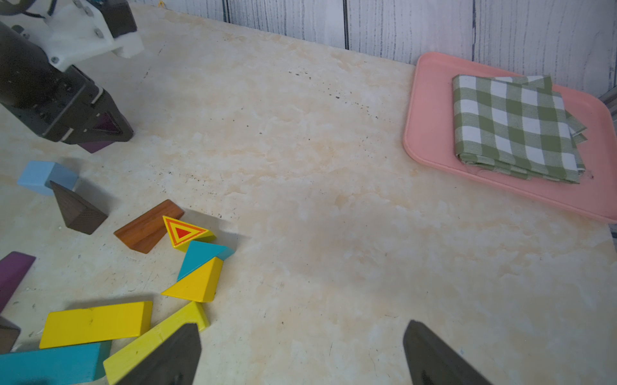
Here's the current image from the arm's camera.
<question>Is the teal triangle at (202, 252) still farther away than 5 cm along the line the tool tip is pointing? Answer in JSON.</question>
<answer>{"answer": true}</answer>
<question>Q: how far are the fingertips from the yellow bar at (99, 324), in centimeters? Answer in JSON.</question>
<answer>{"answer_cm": 23.8}</answer>
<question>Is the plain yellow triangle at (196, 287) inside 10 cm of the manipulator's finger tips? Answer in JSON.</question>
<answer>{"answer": false}</answer>
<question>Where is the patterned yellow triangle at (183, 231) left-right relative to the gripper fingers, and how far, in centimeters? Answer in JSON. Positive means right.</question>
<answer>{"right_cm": -13.0}</answer>
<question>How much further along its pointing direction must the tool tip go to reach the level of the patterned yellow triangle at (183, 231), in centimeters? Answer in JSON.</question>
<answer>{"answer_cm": 13.0}</answer>
